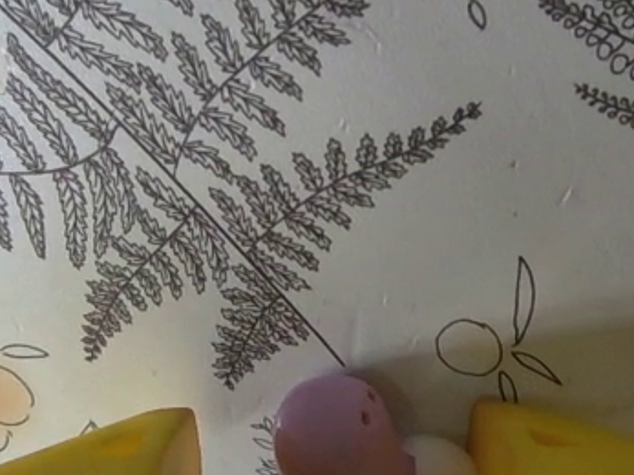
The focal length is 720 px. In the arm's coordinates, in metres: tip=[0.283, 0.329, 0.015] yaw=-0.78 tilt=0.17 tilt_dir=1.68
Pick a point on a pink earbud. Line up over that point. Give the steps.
Pink earbud: pixel (337, 457)
Where the gripper would land: (335, 439)
Offset right in the picture ≈ 0.001 m
Offset up in the picture ≈ 0.006 m, after correcting for the viewing angle (in raw pixels, the point is below the landing spot)
Picture right, in the arm's axes = (cos(yaw), sin(yaw)) = (cos(-0.78), sin(-0.78)) = (0.711, -0.703)
Picture up, in the arm's axes = (-sin(yaw), cos(yaw)) = (0.703, 0.711)
Move = offset right * picture right + offset up * picture up = 0.001 * (0.711, -0.703) + 0.006 * (0.703, 0.711) = (0.005, 0.004) m
Goal = tip + move = (0.283, 0.329) + (0.005, 0.004) = (0.288, 0.333) m
Distance to move = sqrt(0.005^2 + 0.004^2) = 0.006 m
Lined up already (within 0.02 m)? 0.006 < 0.02, so yes
